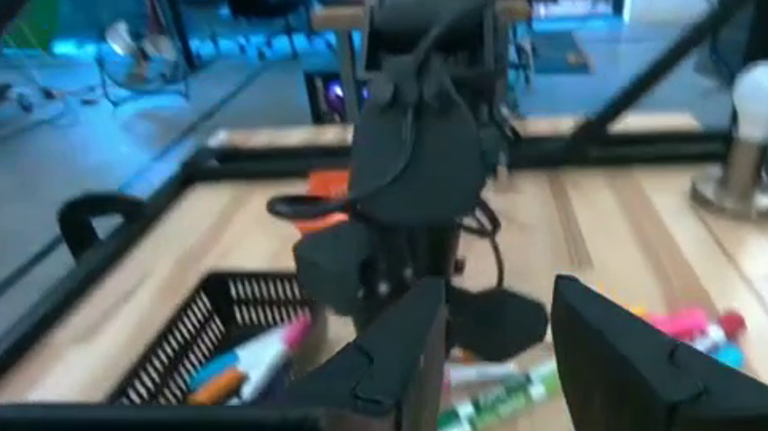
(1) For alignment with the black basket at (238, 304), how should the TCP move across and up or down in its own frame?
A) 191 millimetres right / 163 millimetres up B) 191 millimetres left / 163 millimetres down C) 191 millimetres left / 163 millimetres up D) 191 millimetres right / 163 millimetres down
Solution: B
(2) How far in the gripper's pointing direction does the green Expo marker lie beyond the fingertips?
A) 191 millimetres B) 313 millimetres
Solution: A
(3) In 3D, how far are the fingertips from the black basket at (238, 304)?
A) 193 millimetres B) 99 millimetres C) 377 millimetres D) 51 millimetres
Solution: C
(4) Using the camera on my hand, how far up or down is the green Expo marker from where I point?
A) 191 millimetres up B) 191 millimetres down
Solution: B
